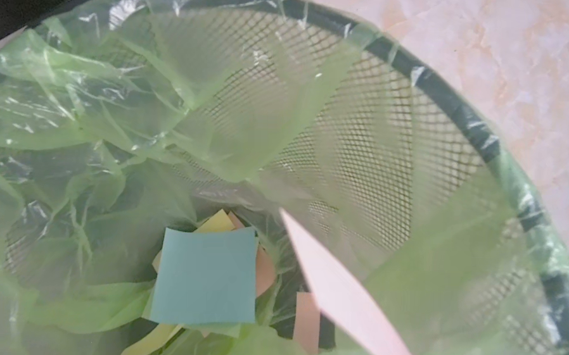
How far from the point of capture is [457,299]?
0.18 m

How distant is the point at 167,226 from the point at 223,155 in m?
0.11

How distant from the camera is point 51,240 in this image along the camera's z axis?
188mm

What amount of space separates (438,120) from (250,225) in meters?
0.21

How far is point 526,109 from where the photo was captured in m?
0.46

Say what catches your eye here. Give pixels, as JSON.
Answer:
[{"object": "green-lined mesh bin", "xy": [455, 113]}, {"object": "pink sticky note", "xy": [356, 309]}]

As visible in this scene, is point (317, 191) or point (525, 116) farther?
point (525, 116)

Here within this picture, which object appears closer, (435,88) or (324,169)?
(435,88)

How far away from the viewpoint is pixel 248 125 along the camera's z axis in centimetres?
21.3

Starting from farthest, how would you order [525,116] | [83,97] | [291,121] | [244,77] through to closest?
[525,116]
[291,121]
[244,77]
[83,97]

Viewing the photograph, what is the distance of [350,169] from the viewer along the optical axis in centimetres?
22.6

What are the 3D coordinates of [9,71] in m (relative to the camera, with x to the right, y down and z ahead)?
(-0.099, -0.035, 0.137)

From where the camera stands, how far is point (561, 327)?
14.1cm

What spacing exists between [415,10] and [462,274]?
1.204 ft

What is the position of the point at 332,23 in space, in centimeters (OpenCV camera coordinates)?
(1.7, -5.4, 16.0)

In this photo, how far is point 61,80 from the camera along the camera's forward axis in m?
0.14

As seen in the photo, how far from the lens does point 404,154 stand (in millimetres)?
185

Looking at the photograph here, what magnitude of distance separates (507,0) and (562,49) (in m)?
0.07
